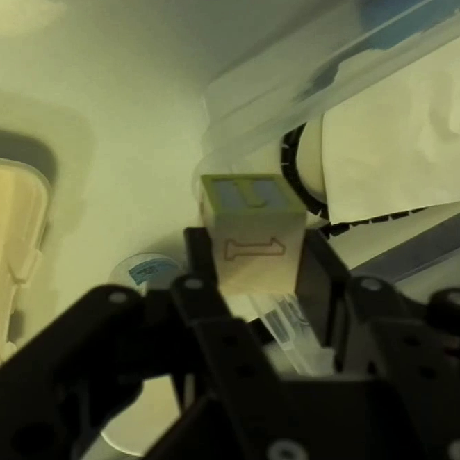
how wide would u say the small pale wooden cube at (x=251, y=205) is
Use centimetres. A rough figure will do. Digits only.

3

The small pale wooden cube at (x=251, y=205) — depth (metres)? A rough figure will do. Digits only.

0.16

